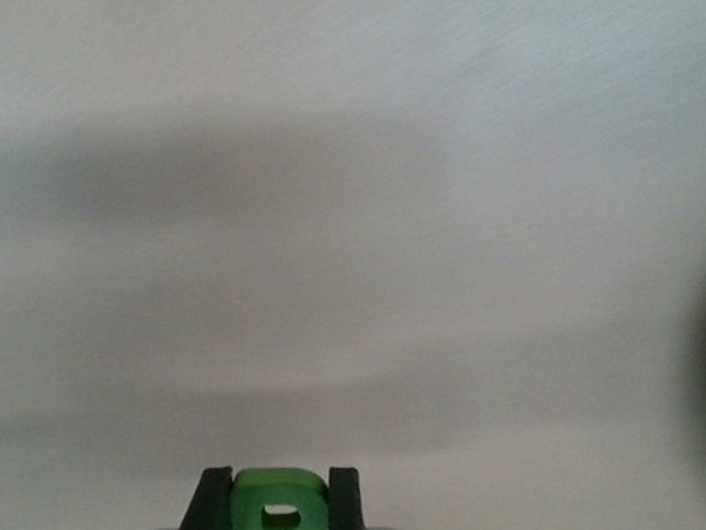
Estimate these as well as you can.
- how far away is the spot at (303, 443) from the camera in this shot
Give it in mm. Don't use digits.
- two hundred seventeen millimetres
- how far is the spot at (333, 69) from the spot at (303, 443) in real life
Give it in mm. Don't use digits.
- one hundred twenty-seven millimetres
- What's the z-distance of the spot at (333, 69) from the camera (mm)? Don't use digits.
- one hundred eighty-seven millimetres
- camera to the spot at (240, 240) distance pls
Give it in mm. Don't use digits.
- one hundred ninety-nine millimetres
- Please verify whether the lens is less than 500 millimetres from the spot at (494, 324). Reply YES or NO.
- YES
